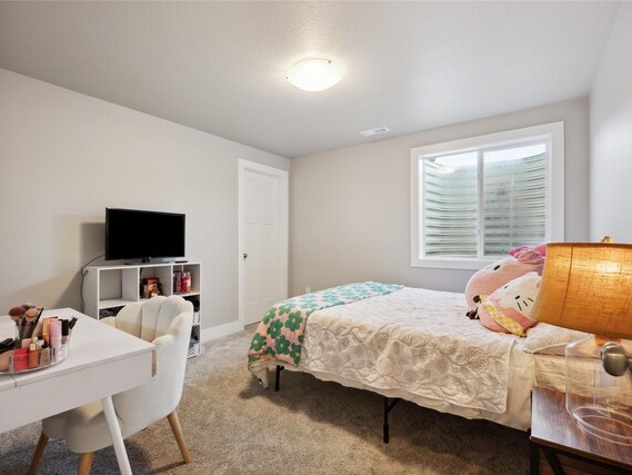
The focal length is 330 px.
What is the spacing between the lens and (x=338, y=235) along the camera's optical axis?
15.0 feet

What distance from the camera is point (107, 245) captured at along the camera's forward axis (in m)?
2.75

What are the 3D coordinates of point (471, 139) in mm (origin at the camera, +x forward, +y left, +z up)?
(3594, -1642, 1037)

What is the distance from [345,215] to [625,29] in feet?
10.1

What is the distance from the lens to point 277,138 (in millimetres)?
4064

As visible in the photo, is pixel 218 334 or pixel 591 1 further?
pixel 218 334

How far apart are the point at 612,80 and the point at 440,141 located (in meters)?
1.74

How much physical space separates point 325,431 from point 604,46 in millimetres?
3035

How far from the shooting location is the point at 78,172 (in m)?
2.76

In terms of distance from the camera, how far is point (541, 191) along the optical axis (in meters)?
3.39

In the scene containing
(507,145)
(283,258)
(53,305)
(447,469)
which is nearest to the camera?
(447,469)

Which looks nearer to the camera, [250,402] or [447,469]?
[447,469]

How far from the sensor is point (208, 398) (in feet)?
7.99

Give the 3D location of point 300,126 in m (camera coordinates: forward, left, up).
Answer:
(3.66, 0.18, 1.23)

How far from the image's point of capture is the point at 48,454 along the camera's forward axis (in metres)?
1.75

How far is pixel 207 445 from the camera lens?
1.89m

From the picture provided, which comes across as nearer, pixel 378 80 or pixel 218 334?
pixel 378 80

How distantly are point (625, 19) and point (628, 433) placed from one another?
1.98 m

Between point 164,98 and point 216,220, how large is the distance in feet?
4.88

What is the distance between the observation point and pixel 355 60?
7.64 ft

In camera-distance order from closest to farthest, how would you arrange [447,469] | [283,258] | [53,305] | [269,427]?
[447,469] < [269,427] < [53,305] < [283,258]

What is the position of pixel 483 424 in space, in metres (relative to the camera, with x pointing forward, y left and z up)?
(2.19, -1.08, -1.21)

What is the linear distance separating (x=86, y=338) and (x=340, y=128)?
124 inches
